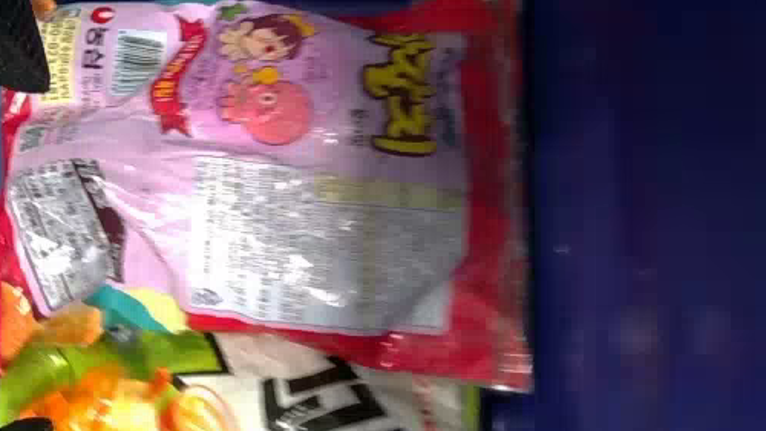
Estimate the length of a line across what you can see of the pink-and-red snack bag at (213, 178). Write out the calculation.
True size ≈ 20.6 cm
Endpoints: (6, 178), (520, 178)
Size in the image = 520 - 6 = 514 px
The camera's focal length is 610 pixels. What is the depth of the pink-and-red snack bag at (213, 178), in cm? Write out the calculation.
Distance = focal length * true size / size in the image = 610 * 20.6 / 514 = 24.4 cm
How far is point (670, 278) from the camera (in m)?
0.174
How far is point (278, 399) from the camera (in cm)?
24.6
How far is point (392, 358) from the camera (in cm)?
24.4
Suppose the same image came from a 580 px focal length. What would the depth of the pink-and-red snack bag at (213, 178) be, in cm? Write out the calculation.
Distance = focal length * true size / size in the image = 580 * 20.6 / 514 = 23.2 cm
